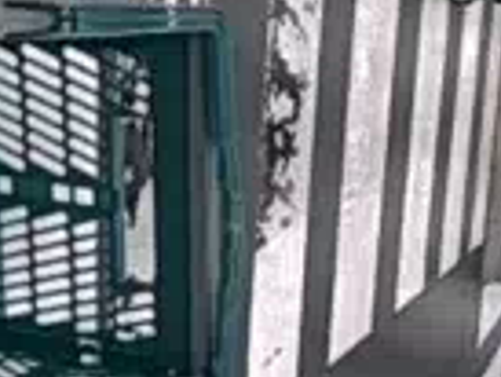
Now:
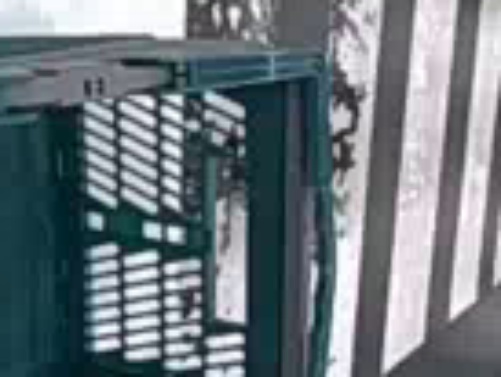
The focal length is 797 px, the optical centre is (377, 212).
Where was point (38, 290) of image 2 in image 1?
out of view
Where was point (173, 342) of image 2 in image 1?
[84, 304]
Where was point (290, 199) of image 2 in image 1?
[194, 156]
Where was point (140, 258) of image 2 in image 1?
[49, 220]
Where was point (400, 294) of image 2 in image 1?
[346, 284]
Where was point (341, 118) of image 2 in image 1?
[283, 107]
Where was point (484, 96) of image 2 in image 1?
[428, 87]
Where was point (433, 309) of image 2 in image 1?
[379, 298]
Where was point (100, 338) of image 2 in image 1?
[11, 303]
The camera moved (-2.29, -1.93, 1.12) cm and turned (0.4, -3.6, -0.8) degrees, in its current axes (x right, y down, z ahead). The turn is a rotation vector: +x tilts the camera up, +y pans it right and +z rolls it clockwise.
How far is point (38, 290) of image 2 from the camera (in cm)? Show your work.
In image 1: out of view, so can't triangulate
Estimated depth ≈ 43.0 cm
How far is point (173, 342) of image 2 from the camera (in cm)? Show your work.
In image 1: (84, 304)
Lens distortion: small
Without the rotation = (84, 304) rotated by (-0.4, 3.6, 0.8) degrees = (138, 304)
Shift in y = 304 − 342 = -38 px
Pixels from centre = 304 − 212 = 92 px
Depth = (focal length × move down − pixels from centre × move ahead) / shift = (797 × (-1.93) − 92 × 1.12) / (-38) = (-1538.21 − 103.04) / (-38) = -1641.25 / (-38) = 43.2 cm
